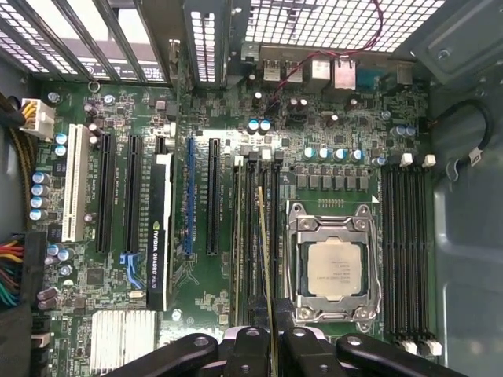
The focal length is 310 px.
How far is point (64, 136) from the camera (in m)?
0.229
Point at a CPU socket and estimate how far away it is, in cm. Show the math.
Location: (329, 267)
Edge pixels: (331, 321), (335, 216)
Size in the image = sqrt((335 - 331)**2 + (321 - 216)**2) = 105 px
Real size ~ 8.2 cm
Depth = focal length * real size / size in the image = 310 * 8.2 / 105 = 24.2 cm
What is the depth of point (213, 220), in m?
0.242
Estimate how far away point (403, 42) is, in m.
0.216
